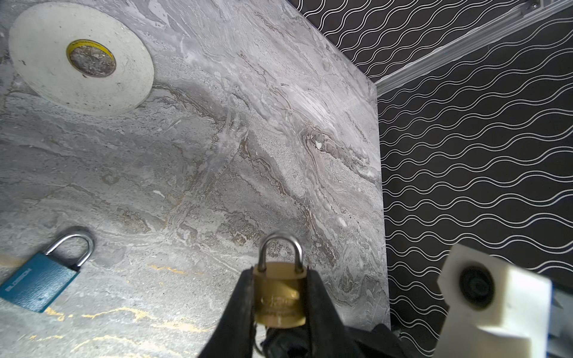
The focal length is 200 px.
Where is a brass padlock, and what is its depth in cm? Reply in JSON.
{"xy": [279, 277], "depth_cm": 8.4}
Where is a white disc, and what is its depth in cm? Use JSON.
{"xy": [50, 25], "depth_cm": 20.9}
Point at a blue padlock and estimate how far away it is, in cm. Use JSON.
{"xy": [44, 287], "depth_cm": 17.7}
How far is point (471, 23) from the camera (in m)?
0.529
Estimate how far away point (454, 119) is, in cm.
55.6
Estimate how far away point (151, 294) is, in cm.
23.2
